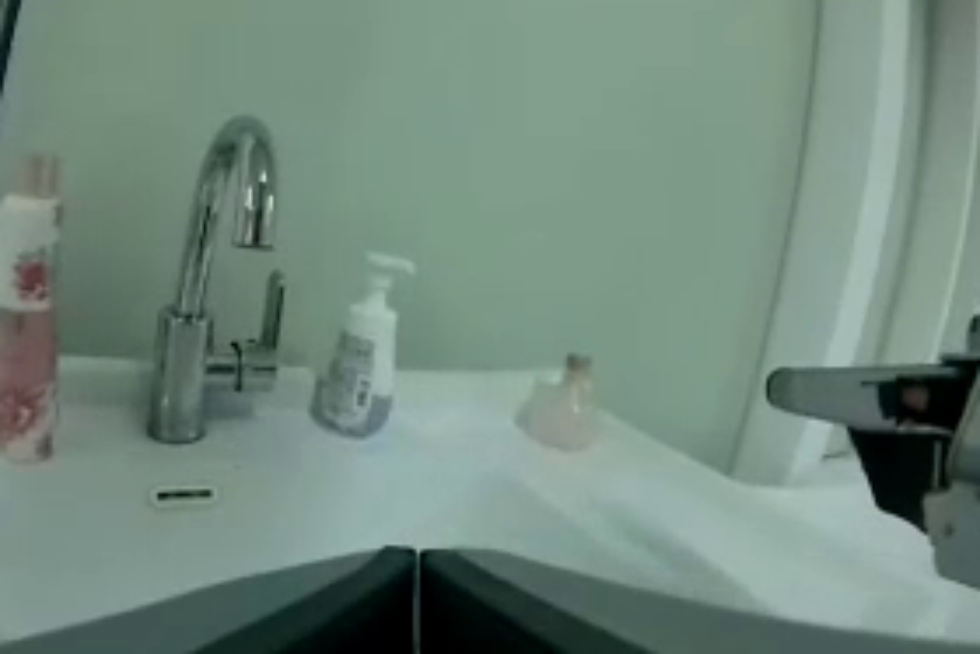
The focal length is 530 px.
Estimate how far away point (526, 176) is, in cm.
74.0
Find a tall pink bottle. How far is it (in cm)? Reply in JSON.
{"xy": [22, 309], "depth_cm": 30.0}
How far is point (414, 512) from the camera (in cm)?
42.8
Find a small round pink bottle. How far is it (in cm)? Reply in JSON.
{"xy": [561, 407], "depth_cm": 59.2}
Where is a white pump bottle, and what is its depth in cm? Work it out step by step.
Position in the image: (362, 351)
Opposite edges: (346, 435), (382, 257)
Span in pixels = √((382 − 346)² + (435 − 257)²) = 182 px
Actual span ≈ 16.5 cm
Distance from the camera = focal length × actual span / span in pixels = 530 × 16.5 / 182 = 48.0 cm
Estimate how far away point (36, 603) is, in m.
0.240
